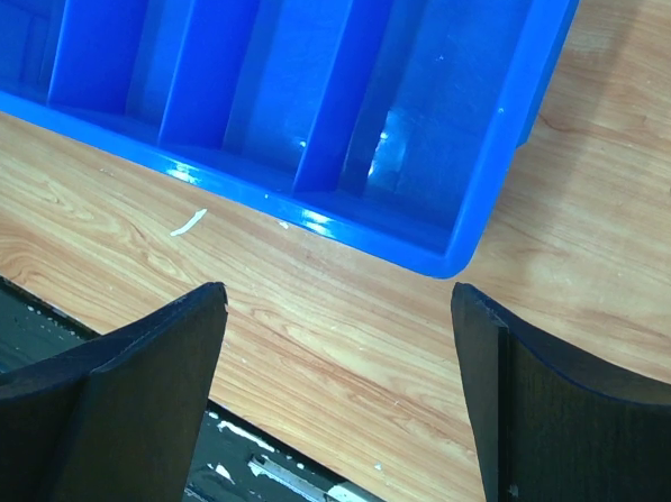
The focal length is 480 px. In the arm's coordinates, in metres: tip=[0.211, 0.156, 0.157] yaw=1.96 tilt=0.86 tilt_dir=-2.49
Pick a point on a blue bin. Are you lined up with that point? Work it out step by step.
Blue bin: pixel (78, 38)
Spot straight below the gripper: (417, 253)
Gap right in the picture ≈ -0.189 m
Gap up in the picture ≈ 0.126 m
Picture right, in the arm's axes = (cos(yaw), sin(yaw)) = (cos(1.96), sin(1.96)) = (-0.379, 0.925)
Picture up, in the arm's axes = (-sin(yaw), cos(yaw)) = (-0.925, -0.379)
Move = gap right × picture right + gap up × picture up = -0.189 × (-0.379, 0.925) + 0.126 × (-0.925, -0.379) = (-0.045, -0.223) m
New position = tip + move = (0.211, 0.156) + (-0.045, -0.223) = (0.166, -0.067) m
Distance to move = √((-0.045)² + (-0.223)²) = 0.227 m
Lined up (within 0.02 m)? 0.227 ≥ 0.02, so no
